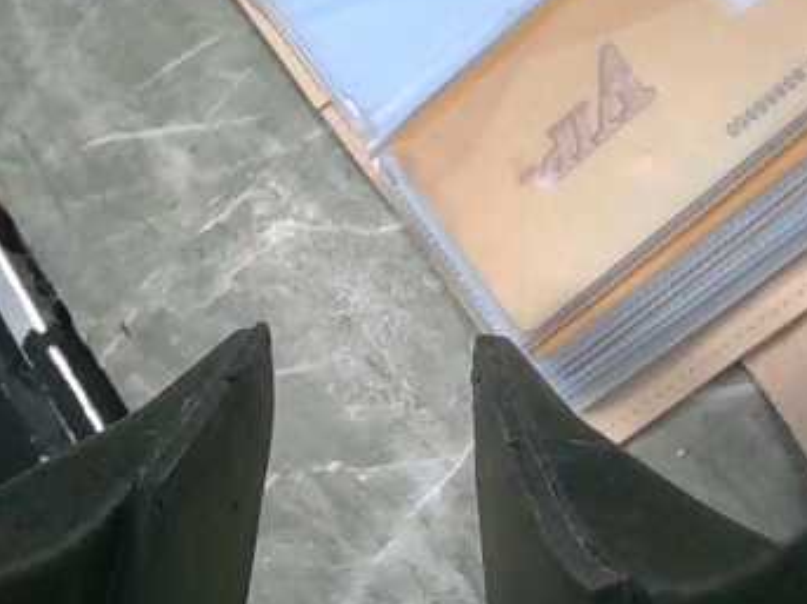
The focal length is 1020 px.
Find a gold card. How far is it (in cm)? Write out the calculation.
Location: (683, 57)
Edges: (540, 8), (704, 196)
Size in pixels = √((704 − 540)² + (196 − 8)²) = 249 px
Physical size ≈ 5.3 cm
Depth = focal length × physical size ÷ size in pixels = 1020 × 5.3 ÷ 249 = 21.7 cm
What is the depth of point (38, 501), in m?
0.084
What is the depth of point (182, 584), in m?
0.090
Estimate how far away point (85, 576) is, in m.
0.066
